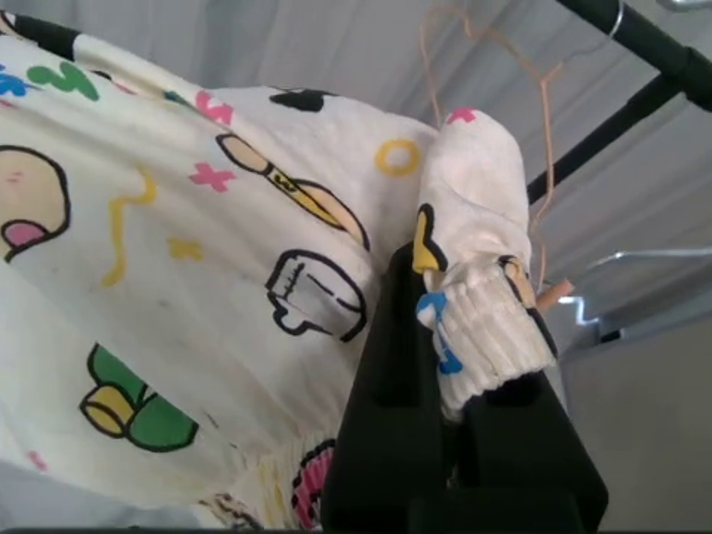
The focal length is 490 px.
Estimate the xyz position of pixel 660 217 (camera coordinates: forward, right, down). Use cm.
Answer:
(131.0, 87.3, -14.2)

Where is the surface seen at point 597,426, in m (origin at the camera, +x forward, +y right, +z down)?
(1.567, 0.819, 0.542)

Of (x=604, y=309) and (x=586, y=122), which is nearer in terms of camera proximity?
(x=586, y=122)

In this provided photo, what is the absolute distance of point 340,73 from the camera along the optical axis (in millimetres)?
1140

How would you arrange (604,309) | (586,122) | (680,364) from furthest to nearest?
(604,309) → (680,364) → (586,122)

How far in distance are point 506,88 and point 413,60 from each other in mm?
224

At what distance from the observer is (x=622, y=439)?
4.851 feet

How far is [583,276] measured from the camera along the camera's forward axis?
64.09 inches

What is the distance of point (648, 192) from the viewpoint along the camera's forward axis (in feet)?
4.09

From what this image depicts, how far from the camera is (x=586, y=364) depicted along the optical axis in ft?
5.47

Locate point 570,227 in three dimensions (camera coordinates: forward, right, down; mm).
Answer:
(1436, 662, -121)

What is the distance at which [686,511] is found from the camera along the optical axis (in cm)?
126.4

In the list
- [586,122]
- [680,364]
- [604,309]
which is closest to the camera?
[586,122]

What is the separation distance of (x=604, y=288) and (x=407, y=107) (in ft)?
3.35

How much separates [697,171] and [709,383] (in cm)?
61.0

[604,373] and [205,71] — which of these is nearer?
[205,71]

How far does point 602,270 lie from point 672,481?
666mm

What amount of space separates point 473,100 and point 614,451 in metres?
1.20

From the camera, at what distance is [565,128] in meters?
1.14

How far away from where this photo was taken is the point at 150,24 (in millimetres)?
1139

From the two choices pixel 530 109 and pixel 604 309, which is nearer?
pixel 530 109

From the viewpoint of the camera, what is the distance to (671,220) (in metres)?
1.31

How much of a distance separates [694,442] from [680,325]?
0.34 metres
